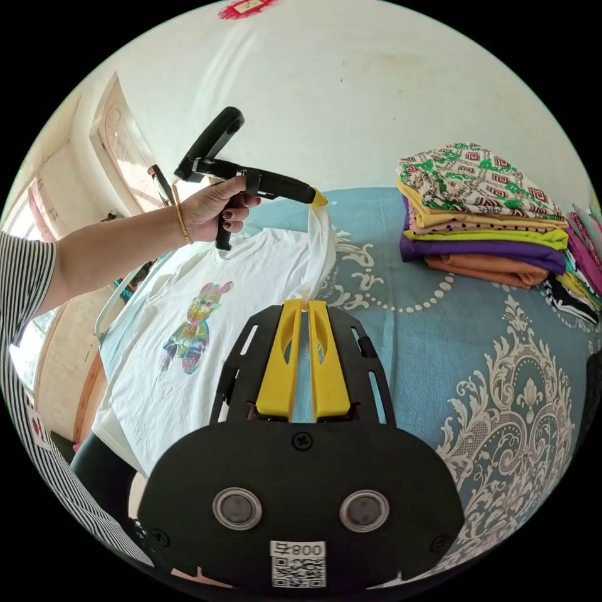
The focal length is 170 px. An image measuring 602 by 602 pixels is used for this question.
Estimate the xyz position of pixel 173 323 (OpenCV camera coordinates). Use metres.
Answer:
(-0.357, 0.051, 0.404)

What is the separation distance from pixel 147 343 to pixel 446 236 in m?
0.747

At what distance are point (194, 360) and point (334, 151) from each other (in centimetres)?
78.6

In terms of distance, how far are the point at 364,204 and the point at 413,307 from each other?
1.269 feet

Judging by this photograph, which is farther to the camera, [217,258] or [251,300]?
[217,258]

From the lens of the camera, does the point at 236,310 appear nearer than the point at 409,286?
No

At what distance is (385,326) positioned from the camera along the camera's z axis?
23.4cm

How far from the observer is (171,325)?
398mm

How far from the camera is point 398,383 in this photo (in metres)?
0.181

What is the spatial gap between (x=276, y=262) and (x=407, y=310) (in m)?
0.302

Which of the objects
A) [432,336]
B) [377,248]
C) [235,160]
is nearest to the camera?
[432,336]

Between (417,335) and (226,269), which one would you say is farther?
(226,269)

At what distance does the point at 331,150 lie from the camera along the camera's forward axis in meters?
0.498

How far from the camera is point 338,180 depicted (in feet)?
1.938

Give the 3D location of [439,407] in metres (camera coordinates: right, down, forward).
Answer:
(0.159, 0.119, 0.144)

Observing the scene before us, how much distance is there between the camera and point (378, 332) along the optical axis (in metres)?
0.233

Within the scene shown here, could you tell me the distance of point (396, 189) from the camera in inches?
18.99

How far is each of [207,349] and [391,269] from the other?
0.385m

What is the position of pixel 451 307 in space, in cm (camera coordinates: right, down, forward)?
(23.0, 0.4, 21.1)

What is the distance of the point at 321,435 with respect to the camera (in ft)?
0.149

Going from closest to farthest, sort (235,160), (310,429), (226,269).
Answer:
1. (310,429)
2. (226,269)
3. (235,160)

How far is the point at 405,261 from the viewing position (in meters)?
0.297

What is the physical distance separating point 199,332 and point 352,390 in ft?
1.250
